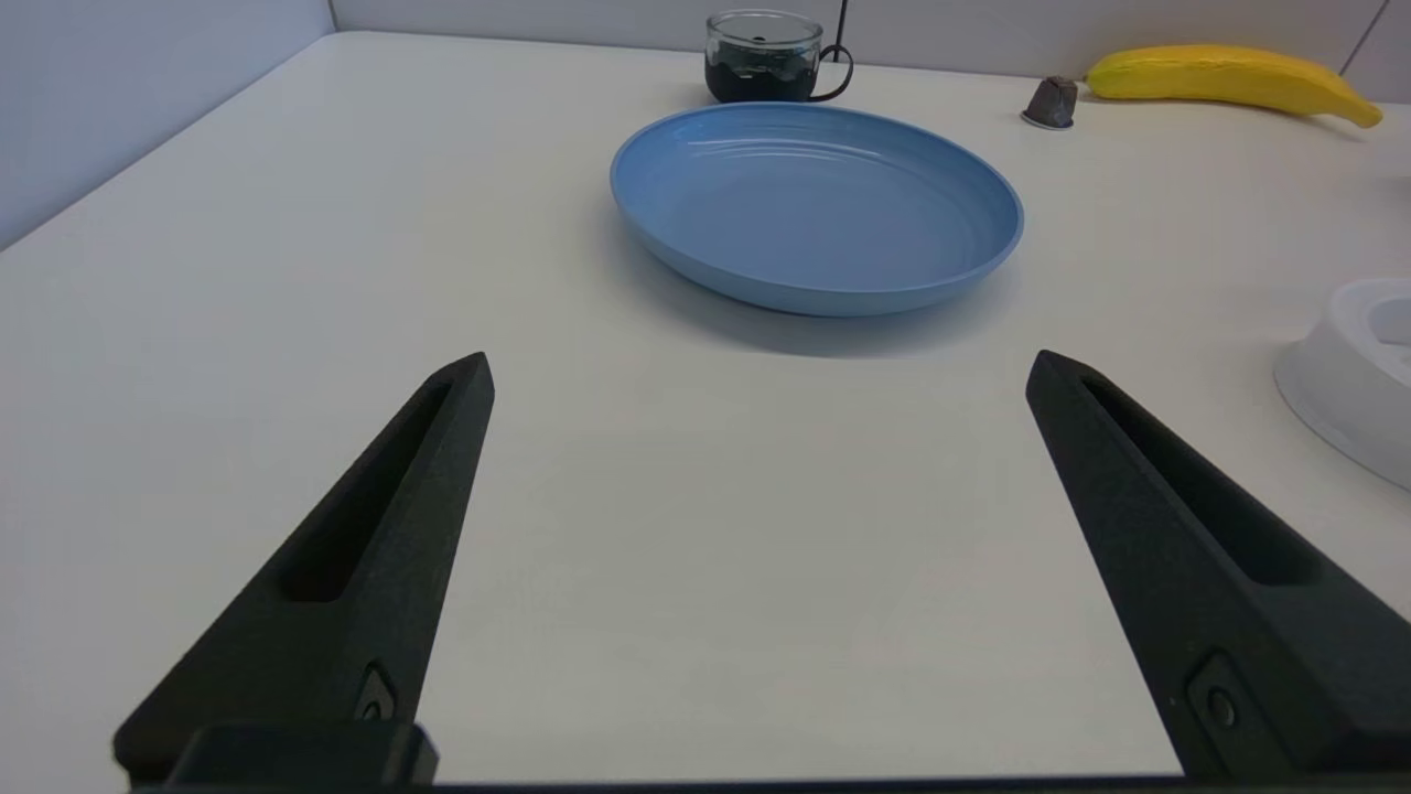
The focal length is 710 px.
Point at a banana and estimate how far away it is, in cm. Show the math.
Pixel: (1217, 73)
Edges: (1096, 64), (1356, 93)
Size in the image = √((1356 − 1096)² + (93 − 64)²) = 262 px
Actual size ≈ 18.6 cm
Depth = focal length × actual size / size in the image = 710 × 18.6 / 262 = 50.4 cm
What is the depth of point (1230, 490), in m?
0.084
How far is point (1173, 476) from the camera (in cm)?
8.9
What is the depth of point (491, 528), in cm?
22.1
